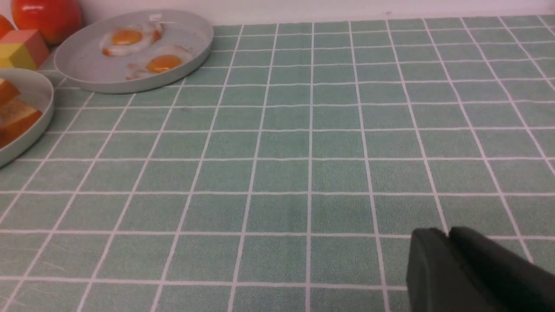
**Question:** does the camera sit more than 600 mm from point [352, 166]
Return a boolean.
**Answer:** False

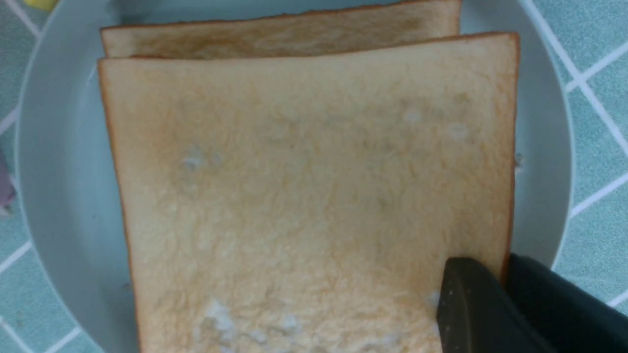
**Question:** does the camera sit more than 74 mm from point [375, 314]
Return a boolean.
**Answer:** True

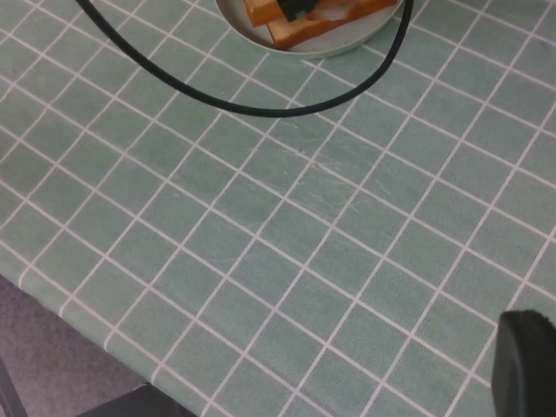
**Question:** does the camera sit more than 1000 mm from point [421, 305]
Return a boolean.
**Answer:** False

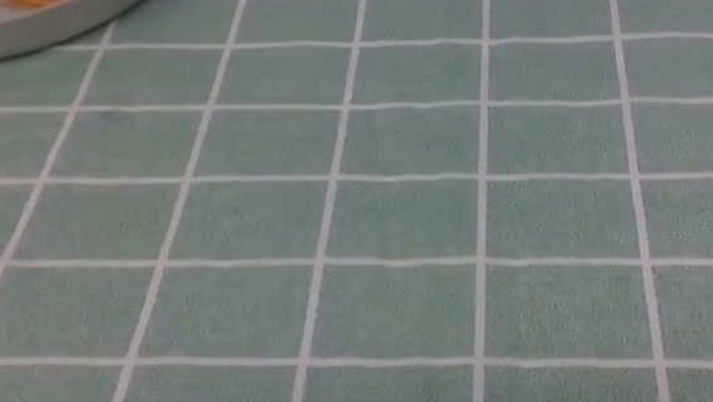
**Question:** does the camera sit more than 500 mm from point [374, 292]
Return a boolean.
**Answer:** False

